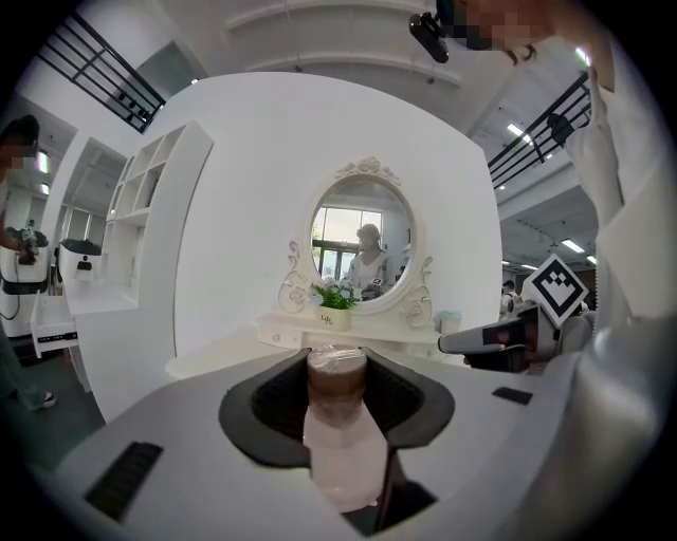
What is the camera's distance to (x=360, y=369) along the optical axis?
0.291ft

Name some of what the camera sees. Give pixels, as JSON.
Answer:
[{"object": "small bottle", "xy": [335, 444]}]

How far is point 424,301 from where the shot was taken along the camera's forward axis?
2.045 feet

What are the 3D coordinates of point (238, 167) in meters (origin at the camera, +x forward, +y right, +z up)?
(0.749, -0.573, 0.601)

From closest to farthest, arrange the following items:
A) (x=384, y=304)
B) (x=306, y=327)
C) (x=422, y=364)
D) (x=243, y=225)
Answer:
(x=422, y=364) → (x=306, y=327) → (x=384, y=304) → (x=243, y=225)

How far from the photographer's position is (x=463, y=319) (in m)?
0.623

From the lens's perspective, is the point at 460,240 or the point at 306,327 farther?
the point at 460,240

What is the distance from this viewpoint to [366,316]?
62.8 cm

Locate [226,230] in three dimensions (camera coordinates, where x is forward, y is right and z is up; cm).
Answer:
(71.2, -56.3, 20.3)

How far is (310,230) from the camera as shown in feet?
2.162

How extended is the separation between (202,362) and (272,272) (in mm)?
437

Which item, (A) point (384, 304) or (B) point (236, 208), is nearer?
(A) point (384, 304)

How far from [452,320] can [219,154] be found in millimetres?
1609

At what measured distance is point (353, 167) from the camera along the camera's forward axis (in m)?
0.658

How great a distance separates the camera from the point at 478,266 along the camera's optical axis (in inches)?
25.41

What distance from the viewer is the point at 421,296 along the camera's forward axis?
0.628 metres

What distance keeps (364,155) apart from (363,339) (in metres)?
0.843

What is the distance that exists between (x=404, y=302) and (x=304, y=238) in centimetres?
49.8
